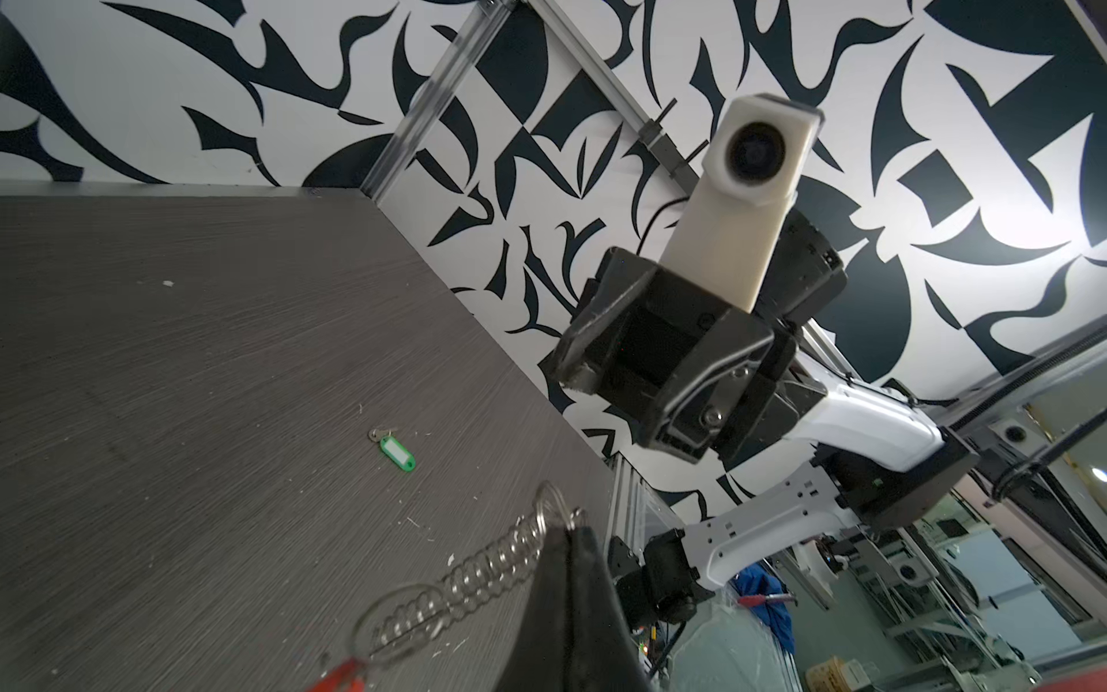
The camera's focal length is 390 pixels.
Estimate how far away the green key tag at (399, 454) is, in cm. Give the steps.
Physical size ~ 4.9 cm
Opposite edges: (382, 438), (413, 468)
Size in the image = sqrt((413 - 382)**2 + (468 - 438)**2) = 43 px
Distance = focal length * physical size / size in the image = 390 * 4.9 / 43 = 44.4 cm
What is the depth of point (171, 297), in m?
0.379
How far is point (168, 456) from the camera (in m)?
0.305
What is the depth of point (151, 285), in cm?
37.3
